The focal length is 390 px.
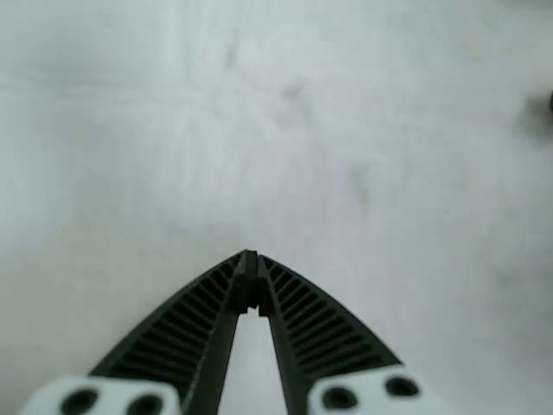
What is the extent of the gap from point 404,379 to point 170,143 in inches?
4.92

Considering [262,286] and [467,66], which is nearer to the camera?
[262,286]

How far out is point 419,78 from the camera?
154 millimetres

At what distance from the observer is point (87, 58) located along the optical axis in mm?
171

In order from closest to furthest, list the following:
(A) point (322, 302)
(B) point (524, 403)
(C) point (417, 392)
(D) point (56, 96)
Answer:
(C) point (417, 392) → (A) point (322, 302) → (B) point (524, 403) → (D) point (56, 96)

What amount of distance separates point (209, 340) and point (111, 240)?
8.7 centimetres

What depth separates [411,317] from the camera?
14.1 centimetres

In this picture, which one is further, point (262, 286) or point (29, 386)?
point (29, 386)

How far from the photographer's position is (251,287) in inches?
4.67

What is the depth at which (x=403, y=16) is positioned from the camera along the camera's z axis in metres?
0.158

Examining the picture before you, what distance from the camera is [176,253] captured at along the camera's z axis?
0.154 metres

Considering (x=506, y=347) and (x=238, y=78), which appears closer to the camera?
(x=506, y=347)

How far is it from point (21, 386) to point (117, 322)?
0.046 meters

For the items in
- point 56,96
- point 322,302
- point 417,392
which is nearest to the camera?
point 417,392

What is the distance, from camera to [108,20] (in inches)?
6.79

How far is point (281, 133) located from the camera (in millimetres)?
157

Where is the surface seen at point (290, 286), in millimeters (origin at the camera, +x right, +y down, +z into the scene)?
(4, 23, 113)

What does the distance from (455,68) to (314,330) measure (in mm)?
119

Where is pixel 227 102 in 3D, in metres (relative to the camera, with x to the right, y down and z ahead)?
(-0.020, -0.043, 0.161)

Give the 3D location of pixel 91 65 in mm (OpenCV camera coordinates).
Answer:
(-81, -61, 170)

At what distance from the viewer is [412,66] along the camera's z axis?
0.155m

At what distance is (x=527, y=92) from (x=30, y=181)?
0.202 m

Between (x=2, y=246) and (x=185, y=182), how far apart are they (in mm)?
81
